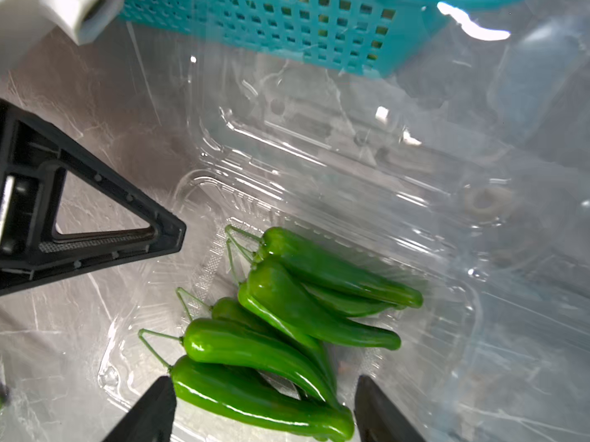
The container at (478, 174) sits 199 mm from the gripper's fingertips.
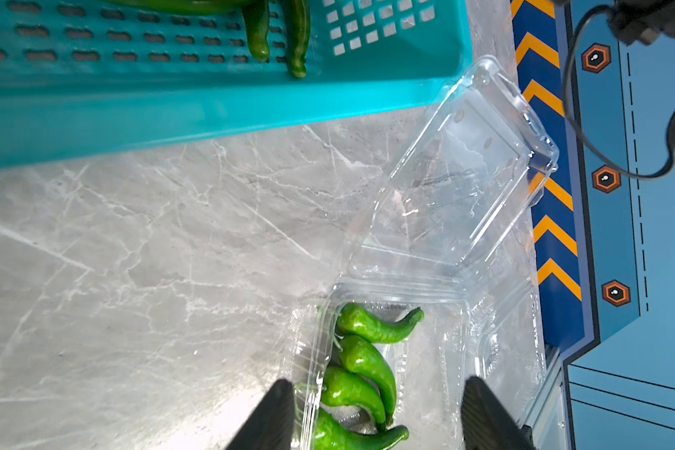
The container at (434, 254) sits 279 mm from the gripper's fingertips.
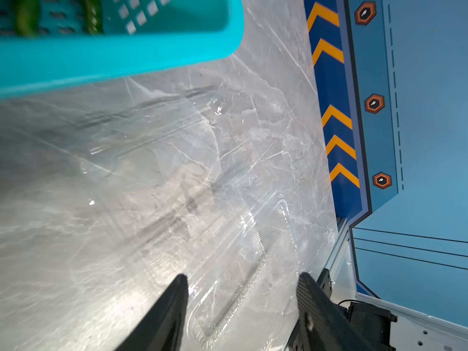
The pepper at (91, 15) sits 208 mm from the gripper's fingertips.
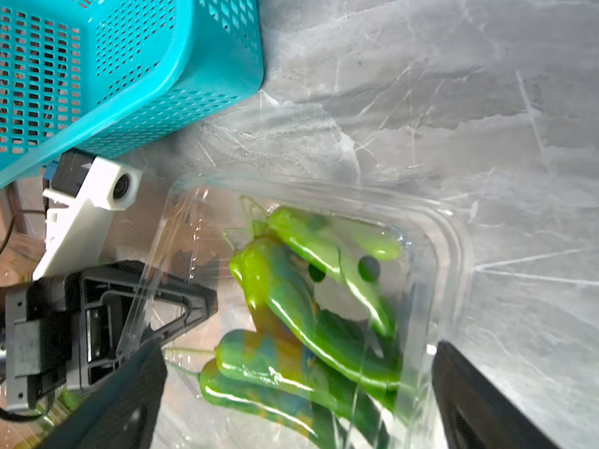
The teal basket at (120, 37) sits 421 mm from the gripper's fingertips.
